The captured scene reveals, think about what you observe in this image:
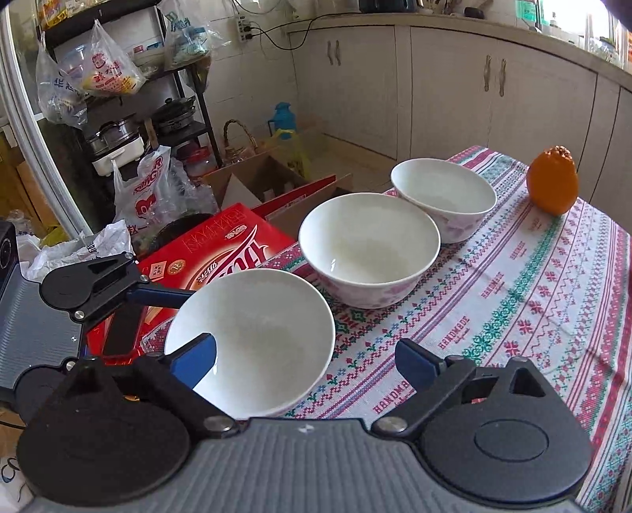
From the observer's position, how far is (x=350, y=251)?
26.7 cm

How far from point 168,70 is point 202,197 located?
1.876 feet

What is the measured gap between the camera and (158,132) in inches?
46.02

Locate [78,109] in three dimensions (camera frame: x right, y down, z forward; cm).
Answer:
(-84.5, -60.2, 71.8)

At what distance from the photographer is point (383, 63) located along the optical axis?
1.04 meters

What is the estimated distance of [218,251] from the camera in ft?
1.77

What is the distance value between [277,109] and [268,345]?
62.78 inches

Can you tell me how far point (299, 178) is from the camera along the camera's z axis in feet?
2.96

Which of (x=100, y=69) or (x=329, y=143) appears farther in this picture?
(x=329, y=143)

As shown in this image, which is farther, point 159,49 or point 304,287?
point 159,49

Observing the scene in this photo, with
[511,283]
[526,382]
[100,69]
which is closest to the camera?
[526,382]

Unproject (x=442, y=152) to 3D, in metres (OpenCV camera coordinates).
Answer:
(0.589, -0.515, 1.102)

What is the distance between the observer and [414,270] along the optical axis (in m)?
0.23

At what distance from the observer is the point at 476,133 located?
2.982 feet

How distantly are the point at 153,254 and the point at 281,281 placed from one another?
0.48 meters

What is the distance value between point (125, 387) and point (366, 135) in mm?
1585

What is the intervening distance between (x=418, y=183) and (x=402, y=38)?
1071 mm

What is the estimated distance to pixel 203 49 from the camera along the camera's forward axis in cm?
82.3

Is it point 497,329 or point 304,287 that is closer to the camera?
point 304,287

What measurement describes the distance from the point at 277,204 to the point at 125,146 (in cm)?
73.8

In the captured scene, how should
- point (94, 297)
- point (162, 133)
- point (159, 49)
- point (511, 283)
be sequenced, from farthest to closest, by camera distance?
point (162, 133), point (159, 49), point (511, 283), point (94, 297)

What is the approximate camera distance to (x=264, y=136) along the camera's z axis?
5.395ft

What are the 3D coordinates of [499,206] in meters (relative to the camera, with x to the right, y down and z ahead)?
(0.251, -0.084, 0.316)
